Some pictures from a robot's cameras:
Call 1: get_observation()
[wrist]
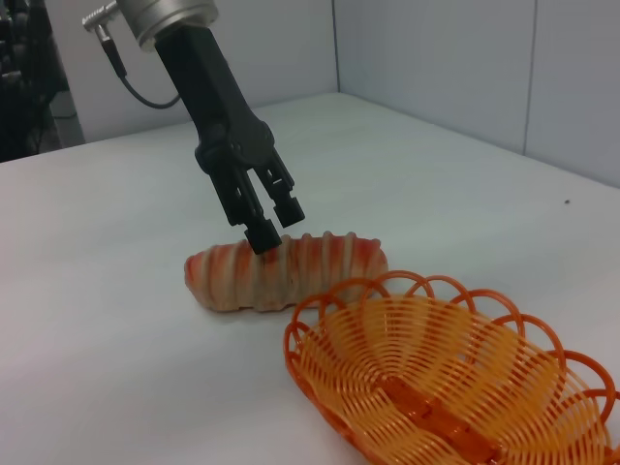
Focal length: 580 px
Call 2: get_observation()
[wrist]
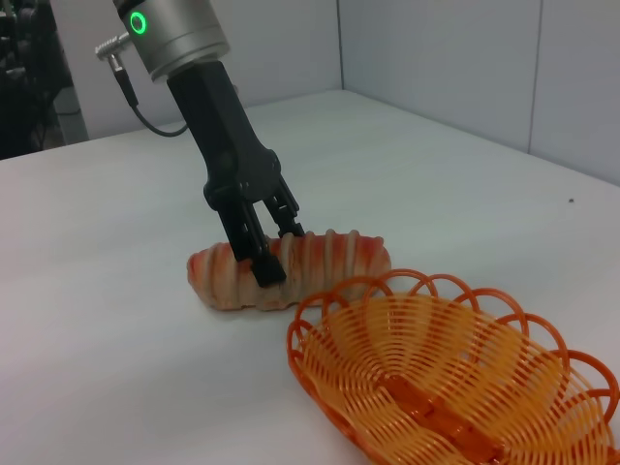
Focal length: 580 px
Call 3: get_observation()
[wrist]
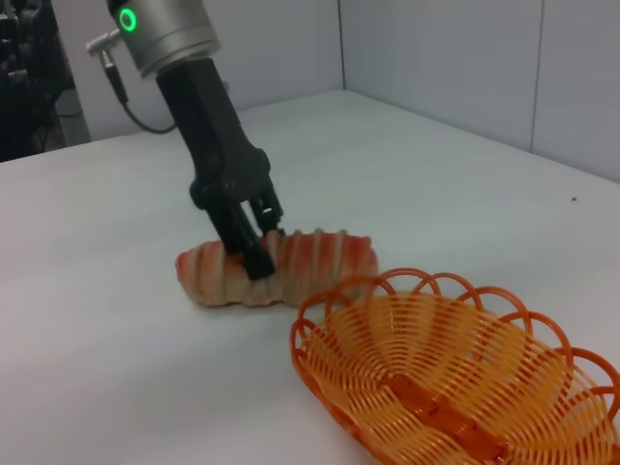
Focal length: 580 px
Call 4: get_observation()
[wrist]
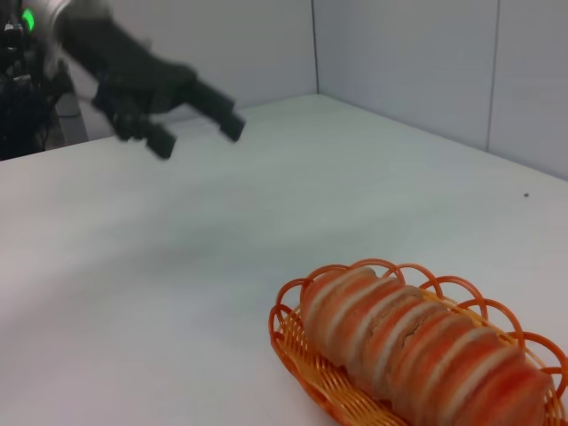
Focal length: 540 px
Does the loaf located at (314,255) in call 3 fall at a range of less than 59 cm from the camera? Yes
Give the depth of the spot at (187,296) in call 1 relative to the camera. Roughly 44.8 cm
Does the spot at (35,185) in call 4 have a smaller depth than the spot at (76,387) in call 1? No
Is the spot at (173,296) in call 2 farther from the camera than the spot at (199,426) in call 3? Yes
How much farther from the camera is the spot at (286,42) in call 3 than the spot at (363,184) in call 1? 32.2 cm
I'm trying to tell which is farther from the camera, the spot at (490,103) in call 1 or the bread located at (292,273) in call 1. The spot at (490,103) in call 1
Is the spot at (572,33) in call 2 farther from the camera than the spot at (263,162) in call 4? No
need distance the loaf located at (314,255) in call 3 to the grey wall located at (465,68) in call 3 Roughly 41.8 cm
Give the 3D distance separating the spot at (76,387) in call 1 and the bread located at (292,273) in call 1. Roughly 15.2 cm
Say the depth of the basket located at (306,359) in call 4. Roughly 32.2 cm
